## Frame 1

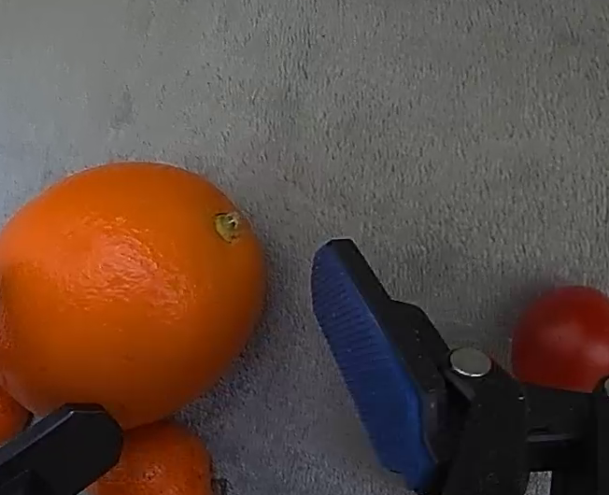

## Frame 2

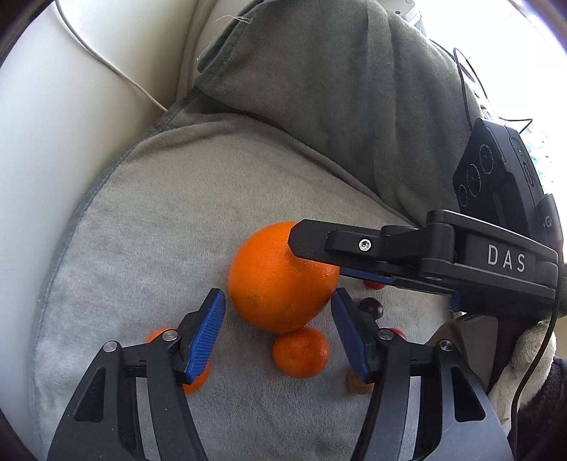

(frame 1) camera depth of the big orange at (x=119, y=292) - 5 inches
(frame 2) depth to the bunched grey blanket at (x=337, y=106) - 7 inches
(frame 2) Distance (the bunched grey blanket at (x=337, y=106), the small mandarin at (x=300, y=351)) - 8 inches
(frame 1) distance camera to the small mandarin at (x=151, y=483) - 5 inches
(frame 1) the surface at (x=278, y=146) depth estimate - 6 inches
